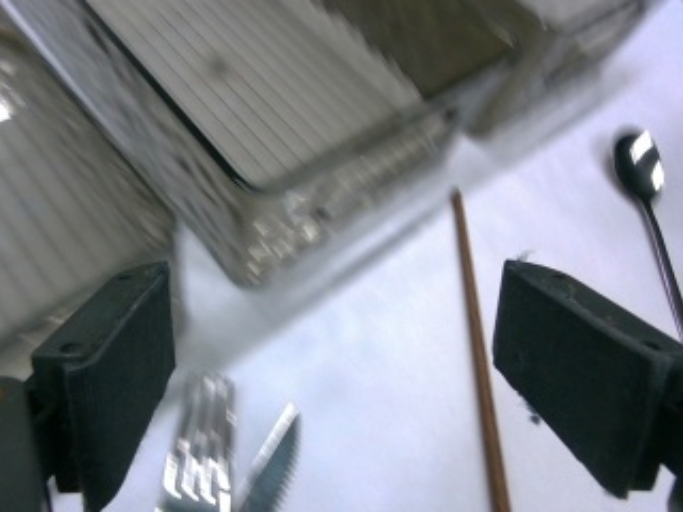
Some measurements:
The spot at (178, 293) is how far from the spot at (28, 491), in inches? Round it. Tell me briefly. Estimated: 6 in.
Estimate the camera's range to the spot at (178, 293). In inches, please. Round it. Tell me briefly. Somewhere near 8 in.
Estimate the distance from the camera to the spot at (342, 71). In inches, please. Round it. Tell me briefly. 12 in, roughly.
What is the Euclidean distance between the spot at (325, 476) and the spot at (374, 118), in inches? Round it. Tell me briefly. Around 8 in.
